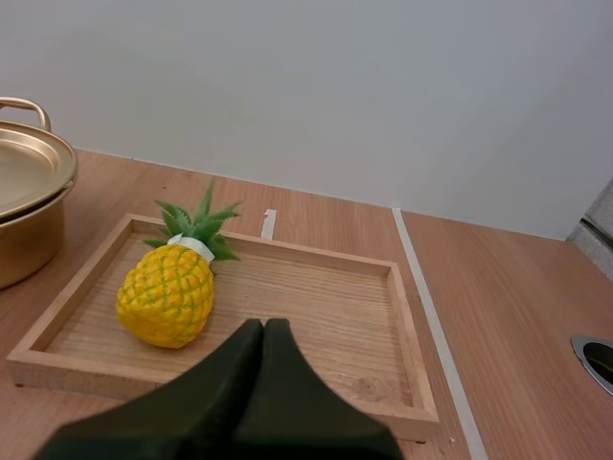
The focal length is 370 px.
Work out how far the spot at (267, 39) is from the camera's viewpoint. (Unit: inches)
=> 15.4in
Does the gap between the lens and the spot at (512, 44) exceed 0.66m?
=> no
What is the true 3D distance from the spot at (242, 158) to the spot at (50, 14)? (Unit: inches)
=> 9.6in
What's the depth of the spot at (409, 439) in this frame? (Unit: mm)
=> 244mm
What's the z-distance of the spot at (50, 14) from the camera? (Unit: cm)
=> 38.0cm
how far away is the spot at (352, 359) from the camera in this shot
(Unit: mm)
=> 280mm
